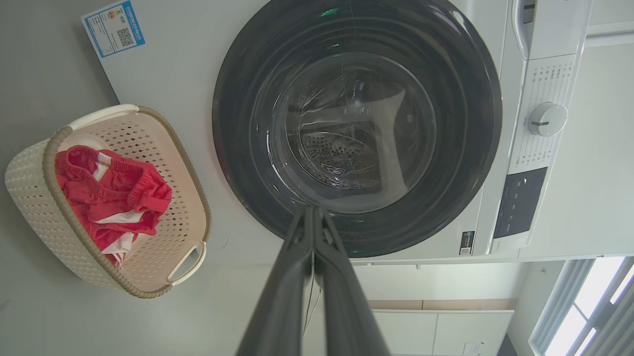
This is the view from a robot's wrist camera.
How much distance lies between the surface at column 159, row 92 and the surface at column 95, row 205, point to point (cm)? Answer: roughly 21 cm
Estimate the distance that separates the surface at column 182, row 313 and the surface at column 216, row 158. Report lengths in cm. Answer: Best guess: 44 cm.
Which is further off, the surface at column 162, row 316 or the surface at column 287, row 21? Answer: Looks like the surface at column 162, row 316.
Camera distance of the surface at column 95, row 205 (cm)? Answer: 33 cm from the camera.
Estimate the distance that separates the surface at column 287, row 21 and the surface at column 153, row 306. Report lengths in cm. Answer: approx 63 cm
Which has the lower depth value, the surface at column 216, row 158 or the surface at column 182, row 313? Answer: The surface at column 216, row 158 is closer to the camera.
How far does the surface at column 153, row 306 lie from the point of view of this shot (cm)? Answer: Roughly 52 cm.
